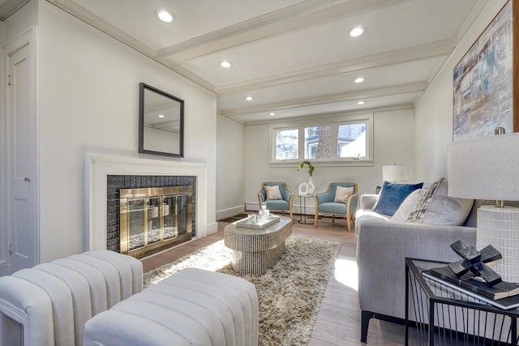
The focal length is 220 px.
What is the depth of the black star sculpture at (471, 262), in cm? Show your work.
Edges: (450, 245), (501, 281)
Physical size: about 24.7 cm
Apparent size = sqrt((501 - 450)^2 + (281 - 245)^2) = 62 px
Depth = focal length * physical size / apparent size = 220 * 24.7 / 62 = 87.6 cm
